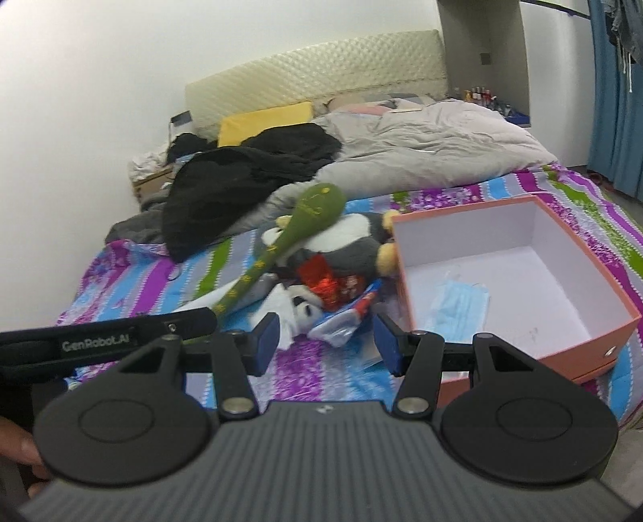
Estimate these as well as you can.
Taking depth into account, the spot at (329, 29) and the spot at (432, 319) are 199 centimetres apart.
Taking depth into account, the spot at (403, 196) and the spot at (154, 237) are 82 centimetres apart.
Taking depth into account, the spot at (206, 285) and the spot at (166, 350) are 62 centimetres apart.
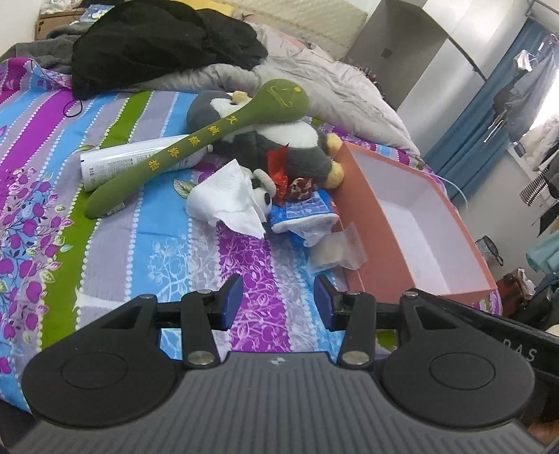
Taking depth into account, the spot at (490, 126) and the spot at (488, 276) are 188 centimetres apart.
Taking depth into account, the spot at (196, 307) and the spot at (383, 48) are 243 centimetres apart.
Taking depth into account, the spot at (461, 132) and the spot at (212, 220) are 255 centimetres apart.
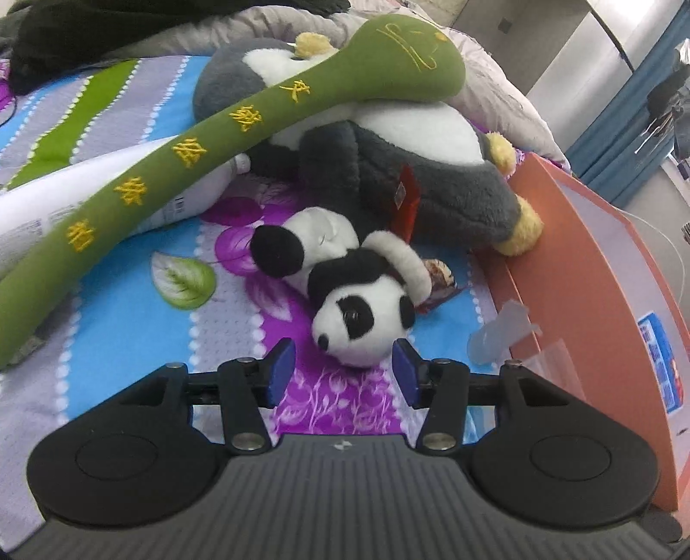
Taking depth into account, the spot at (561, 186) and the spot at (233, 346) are 35 centimetres apart.
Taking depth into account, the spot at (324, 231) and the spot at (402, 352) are 9 centimetres apart.
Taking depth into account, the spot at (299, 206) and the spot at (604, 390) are 28 centimetres apart.
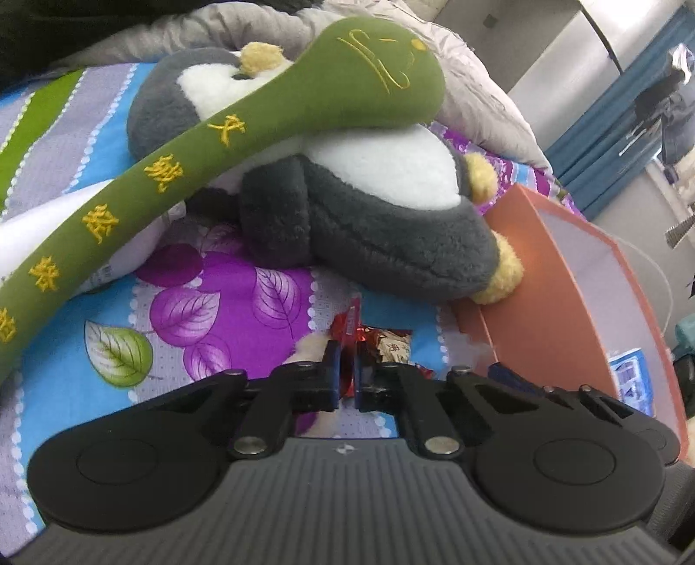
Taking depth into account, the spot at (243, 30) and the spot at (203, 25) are 5 centimetres apart.
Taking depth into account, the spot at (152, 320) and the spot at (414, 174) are 18 centimetres apart.
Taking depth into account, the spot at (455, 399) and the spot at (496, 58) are 209 centimetres apart.
